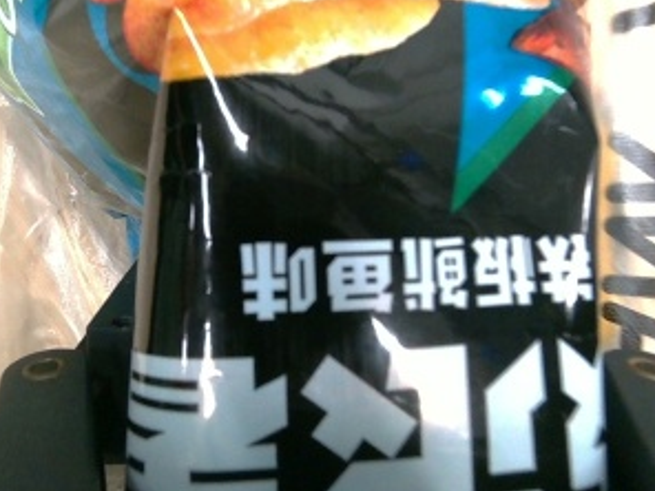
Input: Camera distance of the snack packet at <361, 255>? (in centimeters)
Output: It's about 5.7 cm away.
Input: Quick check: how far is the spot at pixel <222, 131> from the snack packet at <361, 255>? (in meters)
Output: I get 0.022 m.
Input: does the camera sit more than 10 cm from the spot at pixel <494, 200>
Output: no
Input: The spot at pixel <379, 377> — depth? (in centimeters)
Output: Somewhere near 5.8 cm.
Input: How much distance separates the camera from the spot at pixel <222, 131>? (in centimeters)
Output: Depth: 5.5 cm.
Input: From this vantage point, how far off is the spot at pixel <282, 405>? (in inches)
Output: 2.2 in or so.
